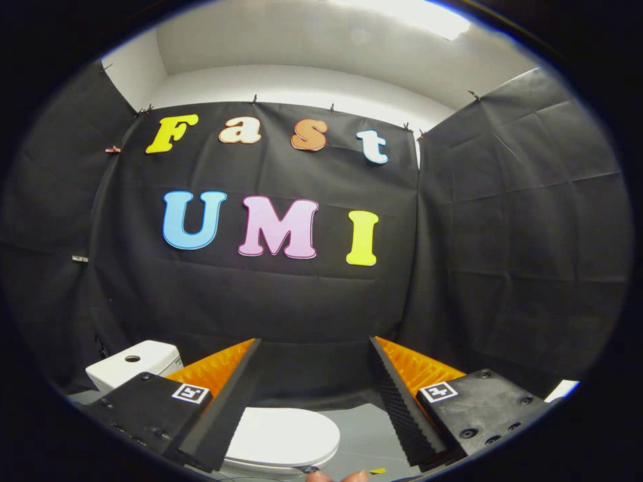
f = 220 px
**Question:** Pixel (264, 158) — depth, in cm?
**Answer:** 99.9 centimetres.

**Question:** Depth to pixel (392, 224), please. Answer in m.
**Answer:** 1.086 metres.

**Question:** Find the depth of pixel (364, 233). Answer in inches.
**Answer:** 41.5 inches.

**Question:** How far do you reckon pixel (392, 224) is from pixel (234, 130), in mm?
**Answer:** 1044 millimetres.

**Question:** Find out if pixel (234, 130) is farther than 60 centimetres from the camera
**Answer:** Yes.

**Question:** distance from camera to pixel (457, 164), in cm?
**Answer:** 82.0 centimetres.

